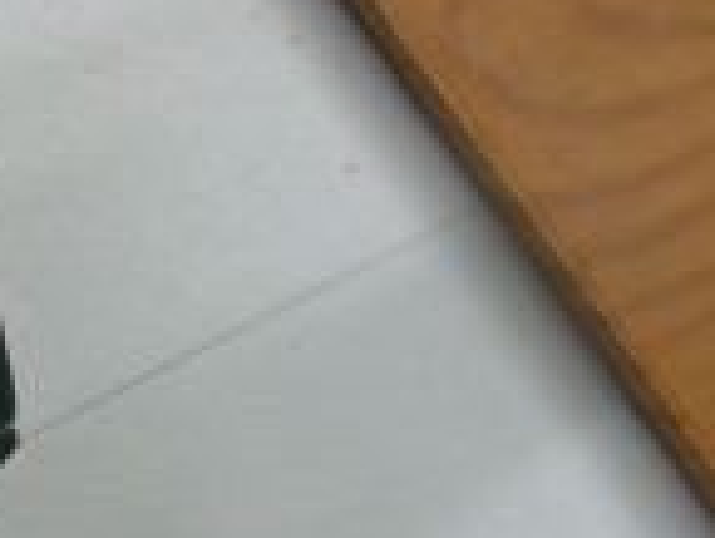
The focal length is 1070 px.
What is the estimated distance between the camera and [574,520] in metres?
0.175

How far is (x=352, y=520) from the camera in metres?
0.170

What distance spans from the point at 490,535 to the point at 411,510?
0.014 meters

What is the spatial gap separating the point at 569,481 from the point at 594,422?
0.47 inches

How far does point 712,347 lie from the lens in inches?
7.46

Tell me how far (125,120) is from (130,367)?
0.047 metres

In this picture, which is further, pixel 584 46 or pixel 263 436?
pixel 584 46

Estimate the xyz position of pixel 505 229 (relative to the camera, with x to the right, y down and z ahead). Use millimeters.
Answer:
(28, -7, 199)

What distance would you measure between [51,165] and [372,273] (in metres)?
0.058

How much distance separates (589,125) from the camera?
8.15 inches

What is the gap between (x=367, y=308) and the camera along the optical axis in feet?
0.613

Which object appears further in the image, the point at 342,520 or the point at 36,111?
the point at 36,111

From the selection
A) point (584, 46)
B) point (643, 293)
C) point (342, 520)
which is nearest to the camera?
point (342, 520)

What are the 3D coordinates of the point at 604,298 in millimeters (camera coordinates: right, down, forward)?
(44, 5, 187)

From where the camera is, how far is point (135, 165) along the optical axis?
0.193 m

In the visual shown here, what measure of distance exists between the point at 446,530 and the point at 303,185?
0.067 metres

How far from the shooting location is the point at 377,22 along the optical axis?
207 millimetres

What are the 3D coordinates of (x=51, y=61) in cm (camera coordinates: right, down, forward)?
(-5.4, -3.7, 19.9)

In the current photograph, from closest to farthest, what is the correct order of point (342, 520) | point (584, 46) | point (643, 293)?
point (342, 520) → point (643, 293) → point (584, 46)

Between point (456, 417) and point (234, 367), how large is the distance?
0.124 ft

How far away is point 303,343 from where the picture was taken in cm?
18.2

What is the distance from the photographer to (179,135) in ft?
0.645

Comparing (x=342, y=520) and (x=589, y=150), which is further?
(x=589, y=150)
